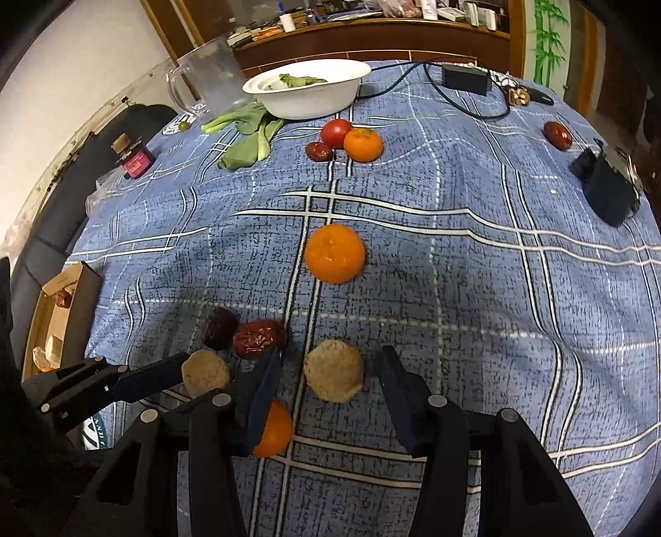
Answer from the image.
**Question:** Locate a tomato with one point.
**Answer:** (x=337, y=131)

**Question:** Is a white bowl visible?
**Answer:** yes

